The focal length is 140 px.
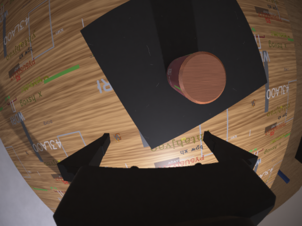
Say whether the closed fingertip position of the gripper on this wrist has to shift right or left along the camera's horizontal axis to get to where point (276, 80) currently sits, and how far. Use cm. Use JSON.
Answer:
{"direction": "right", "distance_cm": 37.5}

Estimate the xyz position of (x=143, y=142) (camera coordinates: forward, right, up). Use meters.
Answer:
(0.319, -0.017, -0.070)

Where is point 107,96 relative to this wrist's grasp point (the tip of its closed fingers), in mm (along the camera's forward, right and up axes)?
(151, -101, 61)

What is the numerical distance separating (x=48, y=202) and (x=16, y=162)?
0.811 feet

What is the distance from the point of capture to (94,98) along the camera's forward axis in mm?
281

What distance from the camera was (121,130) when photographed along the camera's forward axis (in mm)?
307

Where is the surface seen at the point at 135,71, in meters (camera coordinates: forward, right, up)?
(0.267, -0.031, 0.085)

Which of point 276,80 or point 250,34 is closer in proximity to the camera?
point 250,34

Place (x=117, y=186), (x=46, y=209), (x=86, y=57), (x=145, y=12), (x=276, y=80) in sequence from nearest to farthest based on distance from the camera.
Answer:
(x=117, y=186) → (x=145, y=12) → (x=86, y=57) → (x=276, y=80) → (x=46, y=209)

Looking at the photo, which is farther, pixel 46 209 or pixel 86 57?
pixel 46 209

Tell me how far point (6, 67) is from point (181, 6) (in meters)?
0.521

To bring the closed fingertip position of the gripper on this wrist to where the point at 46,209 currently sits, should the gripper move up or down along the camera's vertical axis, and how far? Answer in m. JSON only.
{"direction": "down", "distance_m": 0.468}

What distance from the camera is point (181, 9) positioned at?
226 millimetres

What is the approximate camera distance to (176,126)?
0.309 m

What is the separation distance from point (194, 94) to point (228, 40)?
204mm

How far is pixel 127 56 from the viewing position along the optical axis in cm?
25.6

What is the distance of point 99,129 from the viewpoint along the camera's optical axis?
0.997 feet

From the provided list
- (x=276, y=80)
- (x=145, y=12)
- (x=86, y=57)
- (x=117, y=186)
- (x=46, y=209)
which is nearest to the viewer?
(x=117, y=186)

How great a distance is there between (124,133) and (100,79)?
0.134m

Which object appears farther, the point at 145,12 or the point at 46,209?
the point at 46,209

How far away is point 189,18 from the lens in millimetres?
233

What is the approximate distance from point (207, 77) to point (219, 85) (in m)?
0.022

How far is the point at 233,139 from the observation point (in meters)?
0.331

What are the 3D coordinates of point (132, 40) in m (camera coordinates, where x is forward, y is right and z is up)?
(0.246, -0.039, 0.147)

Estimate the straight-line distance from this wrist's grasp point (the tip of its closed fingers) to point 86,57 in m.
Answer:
0.238

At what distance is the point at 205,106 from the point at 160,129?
0.387ft

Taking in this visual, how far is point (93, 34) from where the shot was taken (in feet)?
0.773
